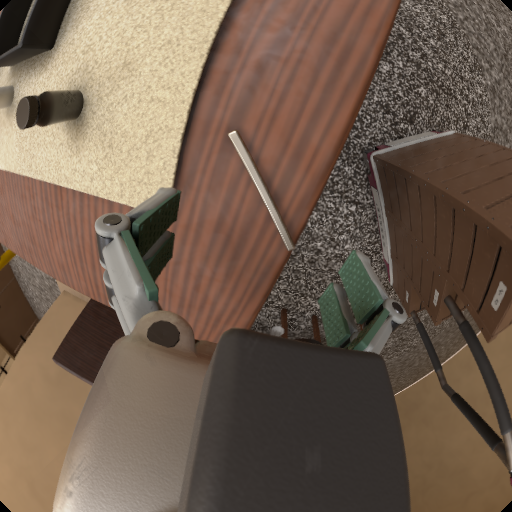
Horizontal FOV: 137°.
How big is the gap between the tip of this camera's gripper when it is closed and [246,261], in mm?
140

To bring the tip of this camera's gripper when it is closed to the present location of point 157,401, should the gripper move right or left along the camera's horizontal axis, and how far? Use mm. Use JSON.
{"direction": "left", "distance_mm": 21}

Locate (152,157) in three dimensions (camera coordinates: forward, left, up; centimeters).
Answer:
(19.3, 11.1, 10.5)

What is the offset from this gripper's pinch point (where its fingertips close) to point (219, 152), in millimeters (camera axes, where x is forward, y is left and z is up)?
(62, 39, 104)

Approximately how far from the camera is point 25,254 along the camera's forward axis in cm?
31.6

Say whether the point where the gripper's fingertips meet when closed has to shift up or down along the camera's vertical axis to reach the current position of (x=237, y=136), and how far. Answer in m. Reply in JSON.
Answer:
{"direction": "up", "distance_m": 0.112}

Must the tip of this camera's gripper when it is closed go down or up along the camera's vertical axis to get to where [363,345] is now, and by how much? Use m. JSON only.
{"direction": "down", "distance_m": 0.034}

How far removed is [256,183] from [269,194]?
0.059 feet

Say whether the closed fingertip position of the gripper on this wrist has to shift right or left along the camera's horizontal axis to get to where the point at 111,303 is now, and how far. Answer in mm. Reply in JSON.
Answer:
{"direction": "left", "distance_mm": 78}

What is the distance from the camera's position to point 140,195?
0.717 ft

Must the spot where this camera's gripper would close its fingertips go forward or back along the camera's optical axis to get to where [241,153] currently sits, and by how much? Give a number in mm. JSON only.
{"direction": "forward", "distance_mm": 55}

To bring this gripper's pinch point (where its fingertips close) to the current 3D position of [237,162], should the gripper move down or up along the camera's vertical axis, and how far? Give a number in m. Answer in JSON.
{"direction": "up", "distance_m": 0.094}

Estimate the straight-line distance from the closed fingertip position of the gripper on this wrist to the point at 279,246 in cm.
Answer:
12.6

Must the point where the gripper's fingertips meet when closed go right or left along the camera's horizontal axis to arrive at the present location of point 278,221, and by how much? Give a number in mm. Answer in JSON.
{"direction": "right", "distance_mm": 23}

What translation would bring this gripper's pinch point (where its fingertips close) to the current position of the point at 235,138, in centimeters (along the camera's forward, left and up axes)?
(4.6, 2.2, 11.0)

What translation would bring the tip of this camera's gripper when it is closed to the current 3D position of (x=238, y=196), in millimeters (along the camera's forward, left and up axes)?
(89, 21, 63)

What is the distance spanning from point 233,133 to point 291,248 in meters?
0.14

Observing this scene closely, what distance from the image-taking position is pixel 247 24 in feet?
0.38

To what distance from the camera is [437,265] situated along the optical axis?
0.47m
